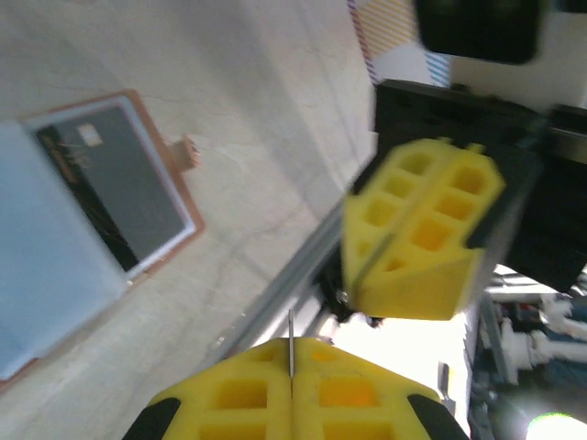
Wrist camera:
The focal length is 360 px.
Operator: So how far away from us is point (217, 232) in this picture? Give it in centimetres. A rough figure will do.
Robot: Somewhere near 27 cm.
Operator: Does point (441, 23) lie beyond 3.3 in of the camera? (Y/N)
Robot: Y
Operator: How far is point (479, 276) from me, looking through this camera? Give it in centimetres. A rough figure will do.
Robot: That's 11 cm.
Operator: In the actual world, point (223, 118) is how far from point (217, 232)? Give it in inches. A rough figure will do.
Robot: Around 4 in.
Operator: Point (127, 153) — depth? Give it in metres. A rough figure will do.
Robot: 0.21 m from the camera.
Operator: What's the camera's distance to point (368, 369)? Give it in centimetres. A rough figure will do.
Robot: 7 cm, roughly.
